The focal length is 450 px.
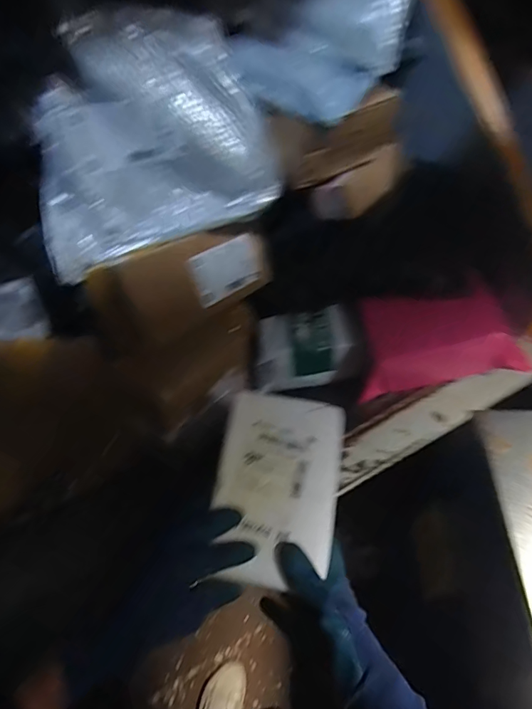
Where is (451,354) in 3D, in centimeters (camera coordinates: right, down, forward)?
(26.4, 0.0, 64.1)

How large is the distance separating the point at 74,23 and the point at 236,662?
1.349m

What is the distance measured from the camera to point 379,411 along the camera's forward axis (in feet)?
2.177

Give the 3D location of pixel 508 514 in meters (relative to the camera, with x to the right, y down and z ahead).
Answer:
(0.303, 0.200, 0.559)

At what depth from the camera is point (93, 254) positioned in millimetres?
609

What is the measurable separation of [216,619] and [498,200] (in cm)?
120.3

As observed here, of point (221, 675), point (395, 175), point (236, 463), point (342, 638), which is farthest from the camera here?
point (221, 675)

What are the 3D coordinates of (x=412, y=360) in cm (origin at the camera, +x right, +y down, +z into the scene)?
(21.6, 0.9, 66.0)

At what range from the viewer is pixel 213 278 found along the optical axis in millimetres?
651

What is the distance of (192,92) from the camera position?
1.851 feet

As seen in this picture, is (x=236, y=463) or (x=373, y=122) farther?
(x=373, y=122)

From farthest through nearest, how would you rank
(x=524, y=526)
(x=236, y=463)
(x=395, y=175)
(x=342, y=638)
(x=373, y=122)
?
(x=395, y=175) > (x=373, y=122) > (x=524, y=526) > (x=236, y=463) > (x=342, y=638)

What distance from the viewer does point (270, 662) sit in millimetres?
1170

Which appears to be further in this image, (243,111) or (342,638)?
(243,111)

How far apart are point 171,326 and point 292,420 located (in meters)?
0.195

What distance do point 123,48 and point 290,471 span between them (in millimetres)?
530

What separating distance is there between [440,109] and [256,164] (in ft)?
1.176

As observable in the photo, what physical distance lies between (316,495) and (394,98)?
0.520 m

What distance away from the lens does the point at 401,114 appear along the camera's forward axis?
2.490 feet

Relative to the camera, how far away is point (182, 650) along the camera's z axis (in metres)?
1.178

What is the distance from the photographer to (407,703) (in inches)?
14.58

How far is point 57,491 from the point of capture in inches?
26.86

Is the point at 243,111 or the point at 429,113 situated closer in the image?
the point at 243,111
